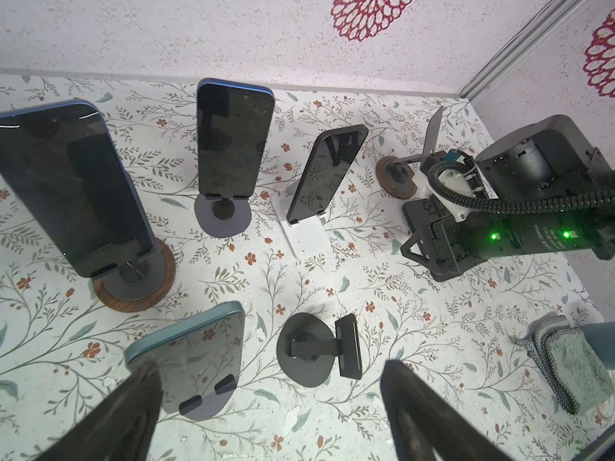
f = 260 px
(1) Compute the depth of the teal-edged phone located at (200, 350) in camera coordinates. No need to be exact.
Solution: 17 centimeters
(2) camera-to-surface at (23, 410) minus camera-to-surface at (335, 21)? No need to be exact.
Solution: -28 centimeters
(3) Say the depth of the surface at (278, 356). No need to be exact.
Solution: 33 centimeters
